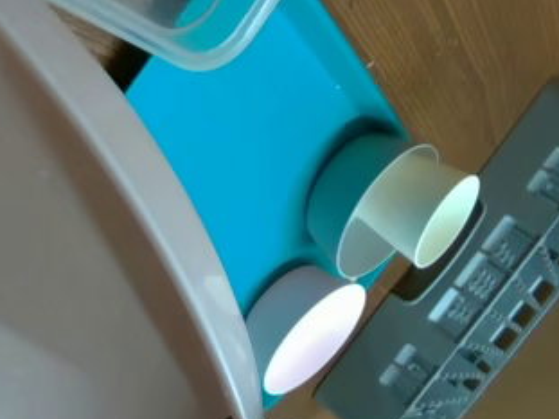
Query: The spot at pixel (423, 204) or the spot at pixel (550, 8): which one is farther away from the camera?
Result: the spot at pixel (550, 8)
Query: Taking depth into account, what's the distance between the spot at pixel (545, 405) and the spot at pixel (423, 204) in cm?
Result: 82.0 centimeters
Query: In this picture, how far from the camera is the spot at pixel (342, 225) in cm?
Result: 41.7 centimeters
